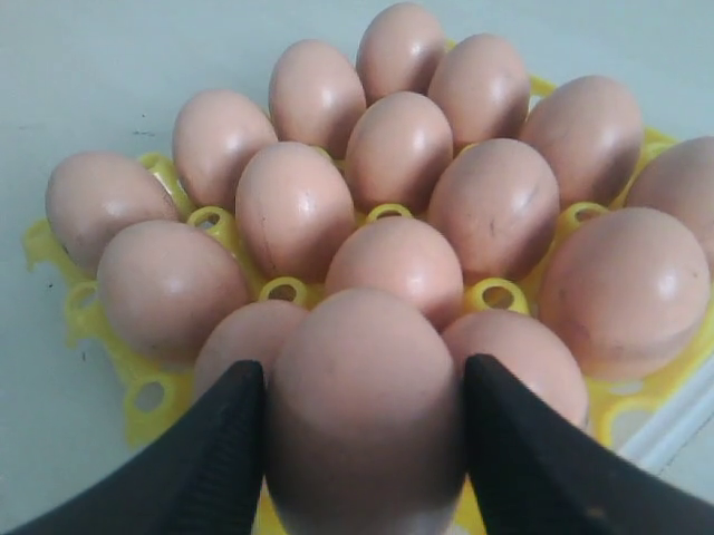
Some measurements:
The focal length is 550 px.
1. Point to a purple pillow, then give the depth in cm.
Not found
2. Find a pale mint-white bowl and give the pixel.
Not found
